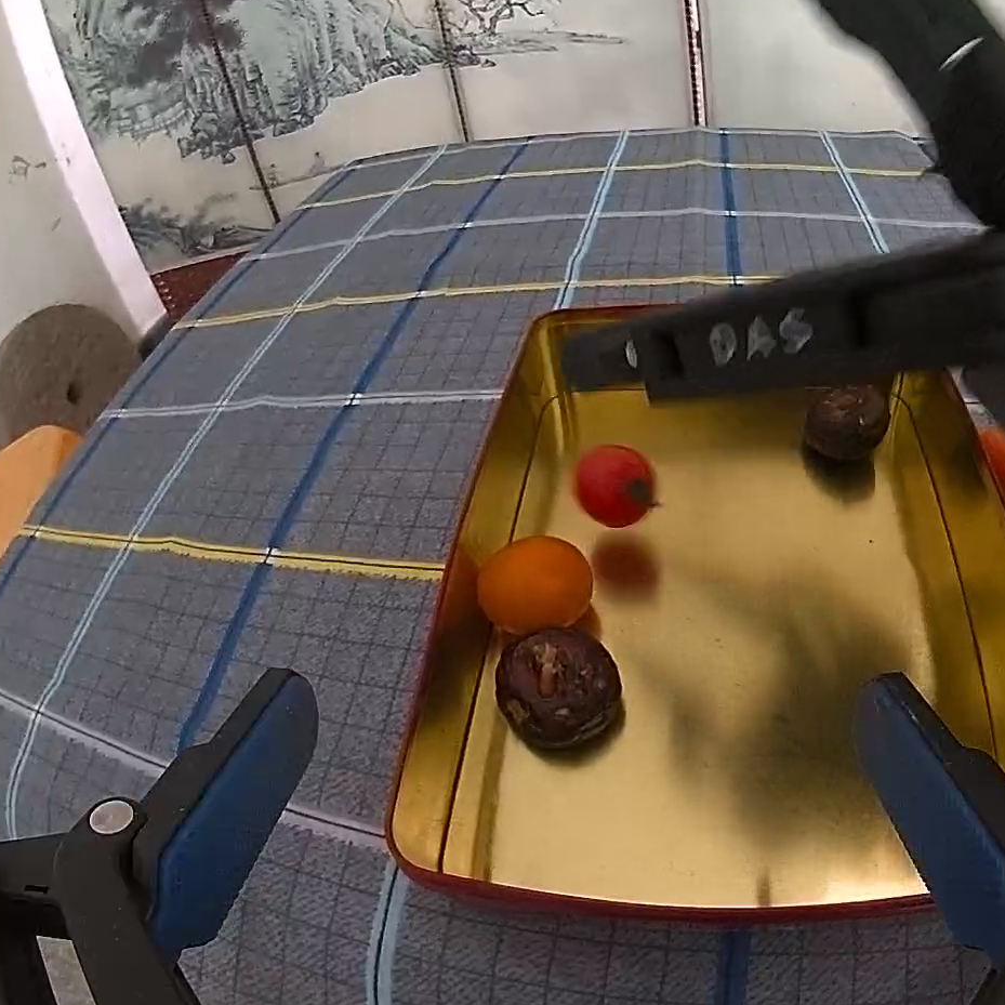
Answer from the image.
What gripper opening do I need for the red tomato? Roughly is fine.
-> 31 millimeters
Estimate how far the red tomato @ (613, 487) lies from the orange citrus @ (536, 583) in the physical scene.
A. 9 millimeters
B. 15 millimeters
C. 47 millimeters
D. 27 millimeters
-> C
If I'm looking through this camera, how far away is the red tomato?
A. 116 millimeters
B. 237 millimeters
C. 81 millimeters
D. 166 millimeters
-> B
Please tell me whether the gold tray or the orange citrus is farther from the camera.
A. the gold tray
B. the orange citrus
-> B
